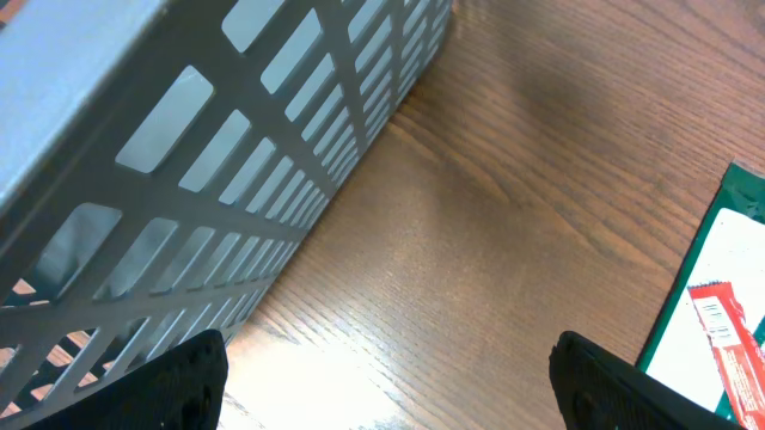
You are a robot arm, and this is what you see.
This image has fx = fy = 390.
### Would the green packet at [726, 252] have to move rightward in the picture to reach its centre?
no

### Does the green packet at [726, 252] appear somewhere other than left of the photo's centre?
yes

